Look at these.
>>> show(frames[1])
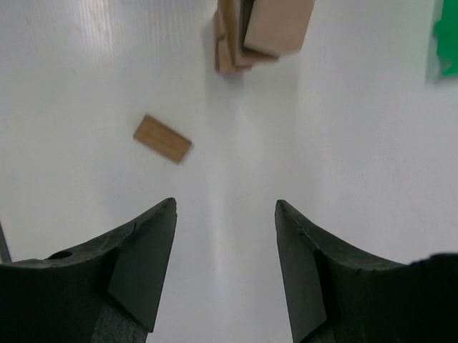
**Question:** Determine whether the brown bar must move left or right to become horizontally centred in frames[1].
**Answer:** right

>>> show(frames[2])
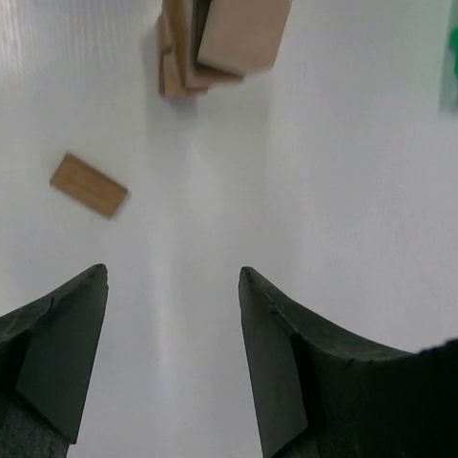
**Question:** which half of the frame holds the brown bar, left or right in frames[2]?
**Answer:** left

